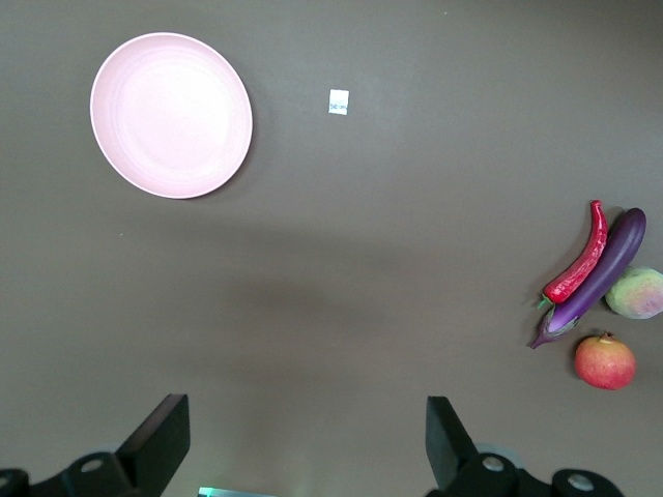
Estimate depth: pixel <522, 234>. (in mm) 585 mm
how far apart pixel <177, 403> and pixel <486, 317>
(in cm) 55.7 cm
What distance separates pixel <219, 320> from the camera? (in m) 0.597 m
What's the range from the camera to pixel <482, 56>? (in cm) 52.3 cm
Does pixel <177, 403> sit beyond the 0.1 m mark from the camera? Yes
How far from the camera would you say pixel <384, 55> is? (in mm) 518 mm
